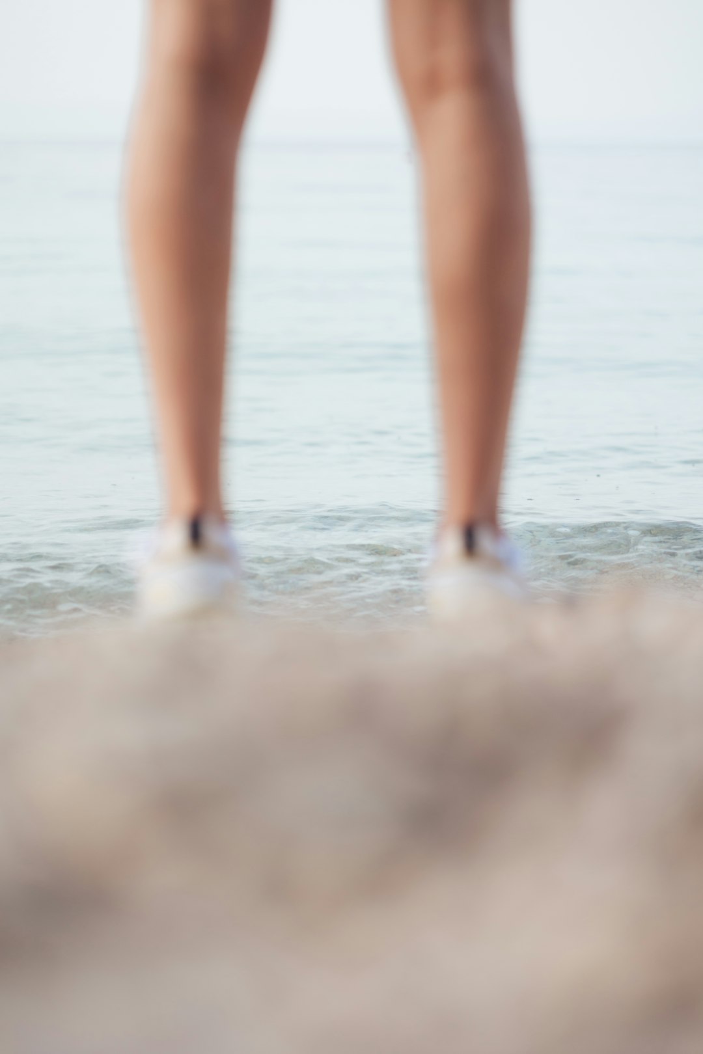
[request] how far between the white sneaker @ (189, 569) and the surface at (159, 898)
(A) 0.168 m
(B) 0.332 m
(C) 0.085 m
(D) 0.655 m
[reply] D
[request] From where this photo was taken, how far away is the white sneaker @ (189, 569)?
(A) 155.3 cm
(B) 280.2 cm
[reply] A
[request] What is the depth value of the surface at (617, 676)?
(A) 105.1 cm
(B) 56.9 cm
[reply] A
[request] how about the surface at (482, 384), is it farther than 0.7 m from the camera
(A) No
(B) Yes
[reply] B
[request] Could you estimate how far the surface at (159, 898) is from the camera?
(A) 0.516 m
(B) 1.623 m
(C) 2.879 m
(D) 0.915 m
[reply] D
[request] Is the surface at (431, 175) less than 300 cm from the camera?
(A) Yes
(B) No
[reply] A
